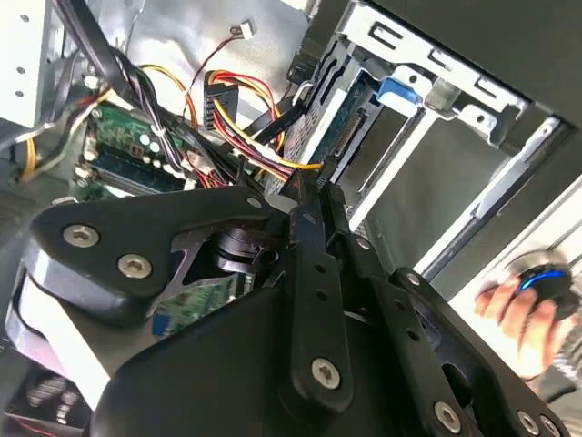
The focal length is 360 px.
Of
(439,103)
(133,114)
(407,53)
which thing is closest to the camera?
(407,53)

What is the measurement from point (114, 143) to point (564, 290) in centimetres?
46.2

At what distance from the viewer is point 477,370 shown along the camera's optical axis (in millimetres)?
94

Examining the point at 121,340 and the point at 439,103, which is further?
the point at 439,103

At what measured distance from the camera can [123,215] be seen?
0.268 ft

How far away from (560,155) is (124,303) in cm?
16.8

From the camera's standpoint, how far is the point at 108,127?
303mm

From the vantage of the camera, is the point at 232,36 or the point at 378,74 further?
the point at 232,36

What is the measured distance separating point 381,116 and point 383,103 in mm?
12

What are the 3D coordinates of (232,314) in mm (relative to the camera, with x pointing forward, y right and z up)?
(75, -12, -20)

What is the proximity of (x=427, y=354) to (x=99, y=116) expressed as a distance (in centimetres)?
30.8

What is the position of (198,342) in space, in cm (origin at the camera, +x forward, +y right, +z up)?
(6.6, -1.7, -2.3)

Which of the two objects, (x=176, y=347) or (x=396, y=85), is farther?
(x=396, y=85)

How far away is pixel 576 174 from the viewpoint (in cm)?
15.0

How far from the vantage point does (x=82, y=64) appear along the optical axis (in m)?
0.244

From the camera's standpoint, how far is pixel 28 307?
2.84 inches

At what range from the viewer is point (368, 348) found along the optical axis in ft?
0.272

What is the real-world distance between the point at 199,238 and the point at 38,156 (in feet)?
0.992

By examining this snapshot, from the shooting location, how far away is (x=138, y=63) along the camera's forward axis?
290 mm

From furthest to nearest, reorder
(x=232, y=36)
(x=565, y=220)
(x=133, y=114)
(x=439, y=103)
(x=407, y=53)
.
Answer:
1. (x=565, y=220)
2. (x=133, y=114)
3. (x=232, y=36)
4. (x=439, y=103)
5. (x=407, y=53)

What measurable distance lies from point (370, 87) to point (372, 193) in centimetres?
5.1

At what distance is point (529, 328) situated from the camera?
37.0 cm

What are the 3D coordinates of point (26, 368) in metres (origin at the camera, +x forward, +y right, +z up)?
(0.324, -0.239, -0.138)
